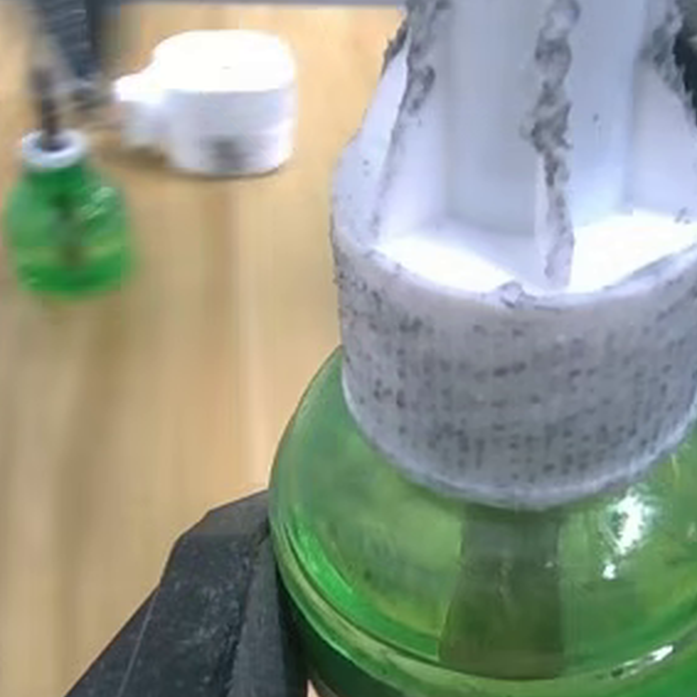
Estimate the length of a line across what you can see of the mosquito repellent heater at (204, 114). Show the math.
Actual size ≈ 6.5 cm
Edges: (204, 30), (204, 176)
Size in pixels = 176 - 30 = 146 px
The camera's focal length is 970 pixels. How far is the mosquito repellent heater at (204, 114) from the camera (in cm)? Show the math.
Distance = focal length · actual size / size in pixels = 970 · 6.5 / 146 = 43.2 cm
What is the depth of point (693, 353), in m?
0.063
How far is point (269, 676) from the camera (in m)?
0.073
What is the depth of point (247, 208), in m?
0.408
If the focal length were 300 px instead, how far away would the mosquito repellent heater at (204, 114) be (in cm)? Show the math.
Distance = focal length · actual size / size in pixels = 300 · 6.5 / 146 = 13.4 cm
